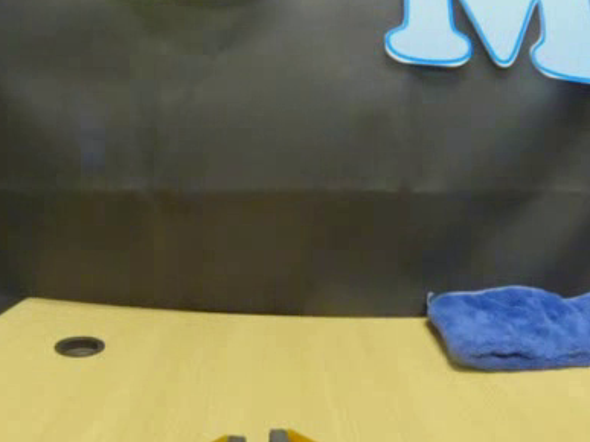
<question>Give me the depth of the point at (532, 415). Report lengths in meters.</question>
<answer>0.388 meters</answer>
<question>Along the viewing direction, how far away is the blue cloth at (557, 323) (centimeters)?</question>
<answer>56.4 centimeters</answer>
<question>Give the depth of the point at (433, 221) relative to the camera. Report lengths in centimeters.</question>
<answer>64.6 centimeters</answer>
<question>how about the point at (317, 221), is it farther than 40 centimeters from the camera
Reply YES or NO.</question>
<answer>YES</answer>
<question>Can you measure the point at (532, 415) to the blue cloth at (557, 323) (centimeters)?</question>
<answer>22.0 centimeters</answer>
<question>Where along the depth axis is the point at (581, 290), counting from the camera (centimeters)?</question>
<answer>67.1 centimeters</answer>
